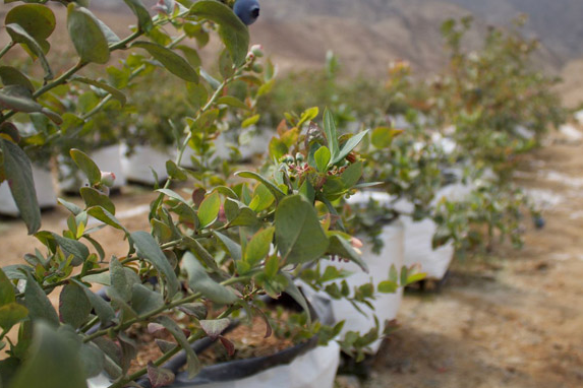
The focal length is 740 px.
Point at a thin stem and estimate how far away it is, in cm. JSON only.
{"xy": [165, 356], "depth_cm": 96.3}
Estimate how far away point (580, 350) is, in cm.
214.6
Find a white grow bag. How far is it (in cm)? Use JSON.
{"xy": [362, 277], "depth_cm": 189.3}
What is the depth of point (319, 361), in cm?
132.1
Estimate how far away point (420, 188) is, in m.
2.158
